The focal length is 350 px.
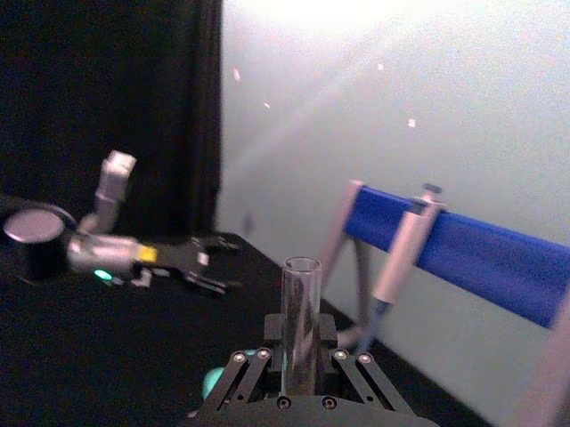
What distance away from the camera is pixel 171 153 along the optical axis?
1.077m

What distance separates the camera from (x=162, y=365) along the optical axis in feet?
1.600

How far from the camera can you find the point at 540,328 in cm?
40.1

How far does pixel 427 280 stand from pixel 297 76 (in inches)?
19.77

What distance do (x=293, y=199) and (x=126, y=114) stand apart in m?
0.561

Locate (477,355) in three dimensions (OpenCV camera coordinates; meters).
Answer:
(0.259, 0.189, 0.462)

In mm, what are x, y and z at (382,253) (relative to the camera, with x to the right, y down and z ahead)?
(167, 66, 590)

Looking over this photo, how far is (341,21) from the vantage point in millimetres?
637

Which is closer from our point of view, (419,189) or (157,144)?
(419,189)

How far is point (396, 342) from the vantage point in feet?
1.878

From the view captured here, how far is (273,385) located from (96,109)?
1021 mm

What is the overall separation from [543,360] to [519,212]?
7.58 inches

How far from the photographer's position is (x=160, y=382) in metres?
0.457

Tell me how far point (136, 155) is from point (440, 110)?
2.773 ft

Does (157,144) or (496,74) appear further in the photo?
(157,144)

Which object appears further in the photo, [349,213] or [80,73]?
[80,73]

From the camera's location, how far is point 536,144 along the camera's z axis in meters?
0.392

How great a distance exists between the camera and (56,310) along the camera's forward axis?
22.93 inches

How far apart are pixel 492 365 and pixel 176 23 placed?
1082 mm

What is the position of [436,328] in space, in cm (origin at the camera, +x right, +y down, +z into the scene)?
(22.6, 16.9, 51.1)

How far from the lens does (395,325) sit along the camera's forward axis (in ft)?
1.879

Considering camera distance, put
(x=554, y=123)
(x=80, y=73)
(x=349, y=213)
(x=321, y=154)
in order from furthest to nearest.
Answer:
1. (x=80, y=73)
2. (x=321, y=154)
3. (x=349, y=213)
4. (x=554, y=123)

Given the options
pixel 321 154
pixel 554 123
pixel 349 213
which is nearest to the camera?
pixel 554 123
